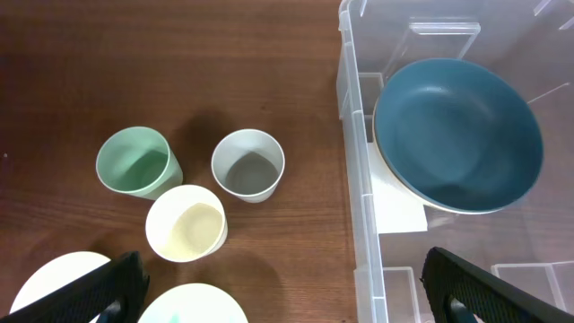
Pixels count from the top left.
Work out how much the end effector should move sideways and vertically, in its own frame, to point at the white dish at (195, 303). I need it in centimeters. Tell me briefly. Go 10.4 cm to the left and 21.5 cm down.
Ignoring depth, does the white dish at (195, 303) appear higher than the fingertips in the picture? No.
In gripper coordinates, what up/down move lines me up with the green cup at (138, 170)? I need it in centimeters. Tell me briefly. It's 10.0 cm down in the gripper's frame.
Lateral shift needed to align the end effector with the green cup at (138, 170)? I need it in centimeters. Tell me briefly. Looks like 19.1 cm to the left.
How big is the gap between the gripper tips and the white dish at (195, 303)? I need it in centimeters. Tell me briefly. Looks like 28.3 cm.
